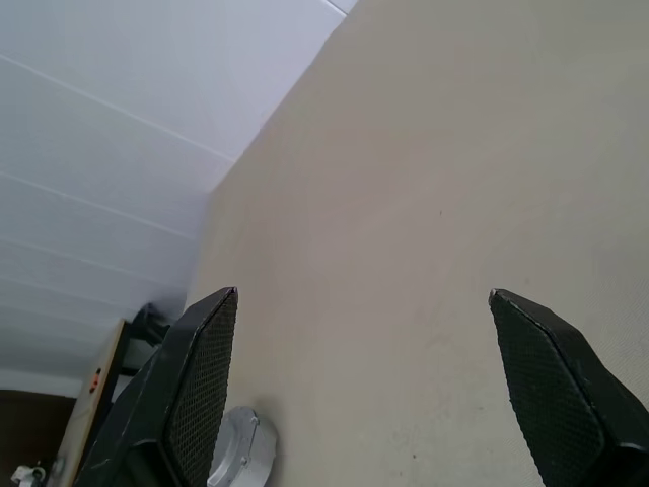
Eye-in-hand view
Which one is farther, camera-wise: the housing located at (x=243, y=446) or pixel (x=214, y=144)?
pixel (x=214, y=144)
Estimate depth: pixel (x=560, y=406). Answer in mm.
73
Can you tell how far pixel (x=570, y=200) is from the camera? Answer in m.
0.189
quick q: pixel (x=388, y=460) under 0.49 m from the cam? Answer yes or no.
Yes
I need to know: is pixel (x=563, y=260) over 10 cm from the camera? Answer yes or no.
Yes
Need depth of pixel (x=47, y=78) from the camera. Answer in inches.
25.9
